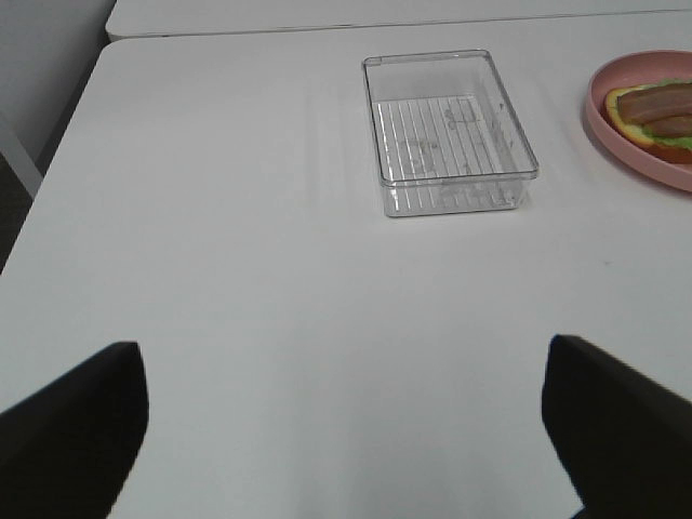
Input: Please compute the straight-line distance between the spot at (292, 369) and the spot at (117, 72). [cm] No need to be exact.
Output: about 45 cm
Input: So which is further, the spot at (457, 135) or the spot at (369, 24)?
Output: the spot at (369, 24)
Input: What's the camera's distance to the spot at (549, 468)? [cm] No need to be exact.
Output: about 34 cm
Input: Estimate depth: the spot at (117, 72). [cm] No need to be exact.
Output: about 64 cm
Input: what depth is the spot at (414, 338) at
[cm] No need to be exact.
Output: about 40 cm
